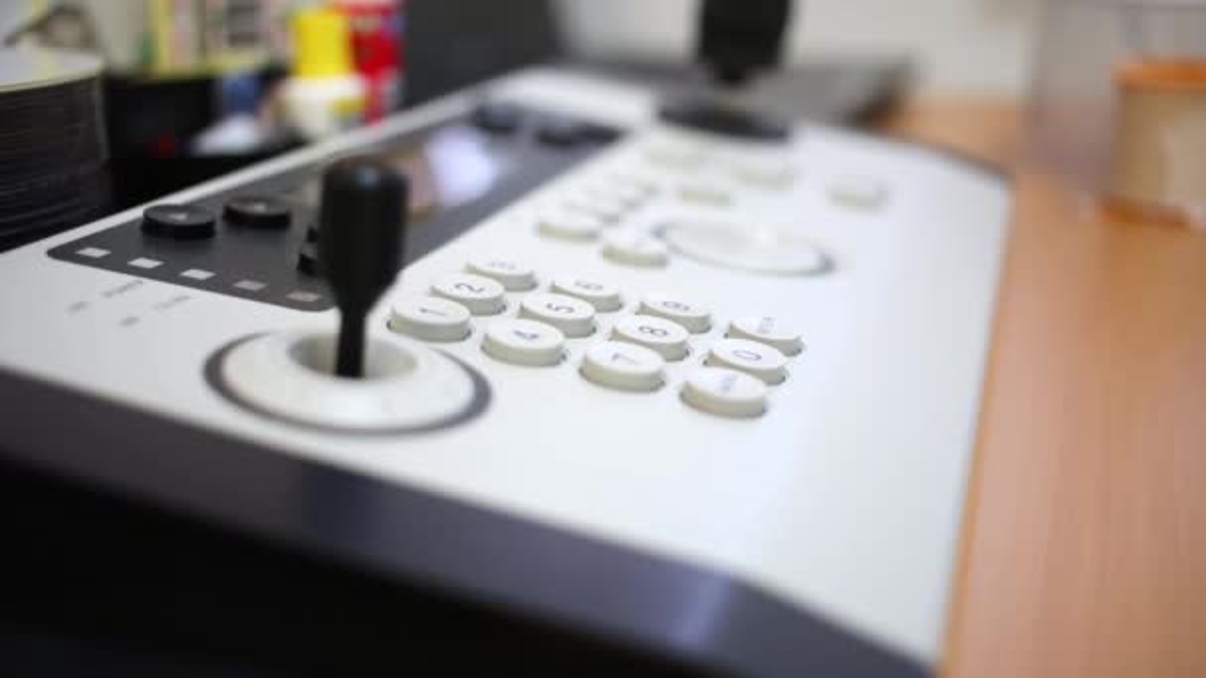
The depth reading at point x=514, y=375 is 0.36 meters.
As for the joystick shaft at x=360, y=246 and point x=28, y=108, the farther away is point x=28, y=108.
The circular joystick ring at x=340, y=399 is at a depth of 0.33 meters.
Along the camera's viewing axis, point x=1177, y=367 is 0.49 meters out.
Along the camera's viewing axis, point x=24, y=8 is 0.49 meters out.
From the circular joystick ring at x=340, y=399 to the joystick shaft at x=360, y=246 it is 0.03 meters.
